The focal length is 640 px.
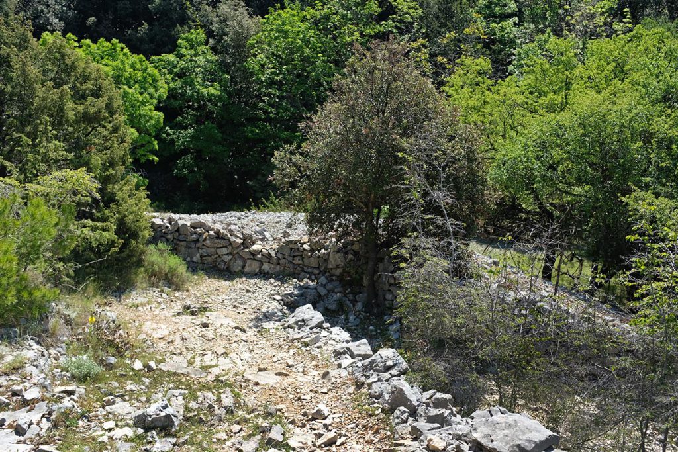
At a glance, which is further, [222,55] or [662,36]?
[222,55]

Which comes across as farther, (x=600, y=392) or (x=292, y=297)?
(x=292, y=297)

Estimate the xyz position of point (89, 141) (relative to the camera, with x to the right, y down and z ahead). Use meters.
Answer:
(-5.71, -1.92, 14.70)

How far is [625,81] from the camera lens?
1877 cm

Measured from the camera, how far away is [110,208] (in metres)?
14.5

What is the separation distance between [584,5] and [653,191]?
16461mm

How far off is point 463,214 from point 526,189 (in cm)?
360

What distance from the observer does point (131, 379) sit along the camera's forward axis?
1006cm

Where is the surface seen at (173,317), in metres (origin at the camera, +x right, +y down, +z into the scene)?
(-3.43, 1.90, 13.37)

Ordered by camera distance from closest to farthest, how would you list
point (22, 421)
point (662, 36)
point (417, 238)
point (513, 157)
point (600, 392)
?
point (22, 421)
point (600, 392)
point (417, 238)
point (513, 157)
point (662, 36)

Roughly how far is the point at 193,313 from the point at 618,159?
1041cm

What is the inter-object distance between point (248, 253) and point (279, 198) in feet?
25.0

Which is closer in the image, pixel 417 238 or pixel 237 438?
pixel 237 438

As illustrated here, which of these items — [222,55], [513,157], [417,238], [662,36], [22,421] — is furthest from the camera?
[222,55]

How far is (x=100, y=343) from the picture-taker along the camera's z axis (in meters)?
10.9

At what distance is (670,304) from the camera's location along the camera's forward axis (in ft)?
29.3

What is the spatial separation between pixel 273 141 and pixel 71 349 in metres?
17.8

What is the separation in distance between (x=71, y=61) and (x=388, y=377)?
10959 millimetres

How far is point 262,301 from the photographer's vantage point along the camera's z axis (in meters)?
15.0

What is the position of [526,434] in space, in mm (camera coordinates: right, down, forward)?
(2189, 2433, 7508)

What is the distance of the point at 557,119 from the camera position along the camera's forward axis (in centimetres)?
1620

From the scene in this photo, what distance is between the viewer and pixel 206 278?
630 inches

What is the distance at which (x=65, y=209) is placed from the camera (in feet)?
37.9
